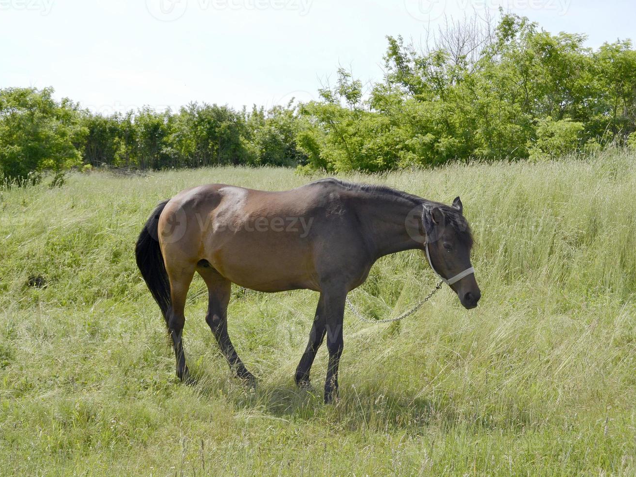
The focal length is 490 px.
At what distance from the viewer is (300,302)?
257 inches

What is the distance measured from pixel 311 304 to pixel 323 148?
1153 centimetres

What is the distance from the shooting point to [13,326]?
5526 millimetres

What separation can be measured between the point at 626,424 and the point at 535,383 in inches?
35.2

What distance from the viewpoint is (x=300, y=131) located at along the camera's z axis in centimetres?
1857

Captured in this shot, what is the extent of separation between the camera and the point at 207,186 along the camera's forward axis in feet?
16.0

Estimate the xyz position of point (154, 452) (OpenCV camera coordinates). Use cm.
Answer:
(-110, 144, 333)

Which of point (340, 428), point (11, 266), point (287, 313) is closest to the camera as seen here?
point (340, 428)

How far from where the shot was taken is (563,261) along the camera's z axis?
21.7 ft

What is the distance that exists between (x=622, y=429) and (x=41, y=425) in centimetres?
407

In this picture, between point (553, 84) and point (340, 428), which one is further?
point (553, 84)

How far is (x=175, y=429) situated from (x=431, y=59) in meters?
15.9

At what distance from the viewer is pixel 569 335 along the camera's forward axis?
4976mm

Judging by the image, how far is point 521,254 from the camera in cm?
673

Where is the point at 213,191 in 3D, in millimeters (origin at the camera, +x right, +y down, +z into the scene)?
(-1022, -466, 4846)

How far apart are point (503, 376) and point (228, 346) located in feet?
8.53

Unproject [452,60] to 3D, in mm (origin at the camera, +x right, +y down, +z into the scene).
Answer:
(4850, -6438, 17594)

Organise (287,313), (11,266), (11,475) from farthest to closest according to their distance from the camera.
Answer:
1. (11,266)
2. (287,313)
3. (11,475)

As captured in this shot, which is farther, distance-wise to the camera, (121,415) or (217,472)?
(121,415)

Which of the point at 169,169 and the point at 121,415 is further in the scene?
the point at 169,169

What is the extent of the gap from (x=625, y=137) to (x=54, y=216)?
16097 mm

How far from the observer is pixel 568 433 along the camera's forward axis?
10.8ft

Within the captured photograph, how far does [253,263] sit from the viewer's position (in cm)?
442
